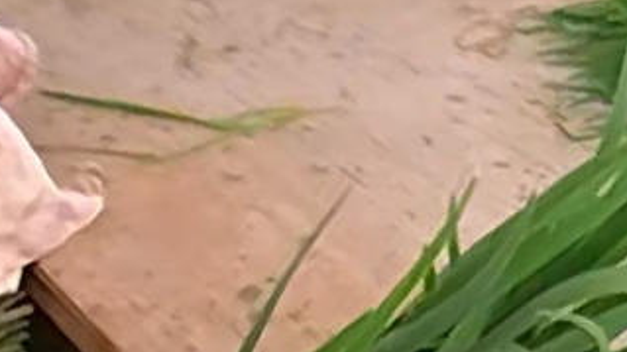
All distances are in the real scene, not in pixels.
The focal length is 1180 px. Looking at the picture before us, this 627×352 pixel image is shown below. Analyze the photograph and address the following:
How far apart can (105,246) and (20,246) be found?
0.05 m

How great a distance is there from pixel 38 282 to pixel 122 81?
233 millimetres

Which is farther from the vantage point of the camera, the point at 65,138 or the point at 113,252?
the point at 65,138

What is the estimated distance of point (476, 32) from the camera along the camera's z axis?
0.94m

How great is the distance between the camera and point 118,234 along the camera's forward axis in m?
0.74

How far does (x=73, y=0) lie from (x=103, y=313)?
0.43 meters

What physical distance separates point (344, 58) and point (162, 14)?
0.17 metres

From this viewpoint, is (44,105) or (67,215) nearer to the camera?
(67,215)

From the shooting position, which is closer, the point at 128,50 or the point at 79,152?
the point at 79,152

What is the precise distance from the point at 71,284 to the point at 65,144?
15.8cm

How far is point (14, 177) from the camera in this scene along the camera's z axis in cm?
70.4

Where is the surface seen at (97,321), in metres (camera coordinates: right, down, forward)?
(-0.121, 0.082, 0.677)

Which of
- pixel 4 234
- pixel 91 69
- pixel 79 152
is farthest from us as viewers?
pixel 91 69

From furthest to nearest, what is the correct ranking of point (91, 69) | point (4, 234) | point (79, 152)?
point (91, 69) > point (79, 152) > point (4, 234)

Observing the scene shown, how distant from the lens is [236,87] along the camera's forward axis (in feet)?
2.94

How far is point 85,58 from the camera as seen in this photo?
94.1 cm

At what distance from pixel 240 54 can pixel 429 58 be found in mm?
151

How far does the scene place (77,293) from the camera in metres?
0.69

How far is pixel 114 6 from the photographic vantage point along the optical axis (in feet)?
3.36

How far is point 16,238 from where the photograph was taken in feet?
2.31

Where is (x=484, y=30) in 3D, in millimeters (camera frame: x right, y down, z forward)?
(138, -118, 949)

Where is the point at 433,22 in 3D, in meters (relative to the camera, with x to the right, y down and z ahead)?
(0.098, -0.125, 0.958)

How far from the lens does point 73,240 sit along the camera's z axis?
732mm
